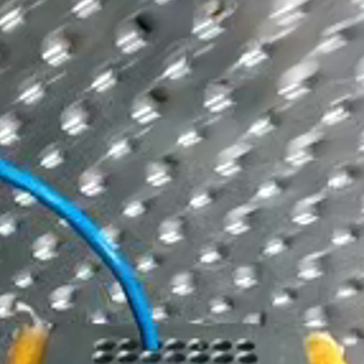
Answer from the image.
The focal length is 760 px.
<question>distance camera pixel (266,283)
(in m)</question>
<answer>0.24</answer>
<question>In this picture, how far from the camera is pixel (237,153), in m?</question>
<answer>0.22</answer>
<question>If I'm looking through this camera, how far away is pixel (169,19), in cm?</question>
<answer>20</answer>
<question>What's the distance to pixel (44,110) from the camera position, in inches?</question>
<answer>8</answer>
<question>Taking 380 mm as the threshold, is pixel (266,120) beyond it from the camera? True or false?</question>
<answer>false</answer>
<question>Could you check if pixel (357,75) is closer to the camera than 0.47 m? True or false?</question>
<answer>true</answer>
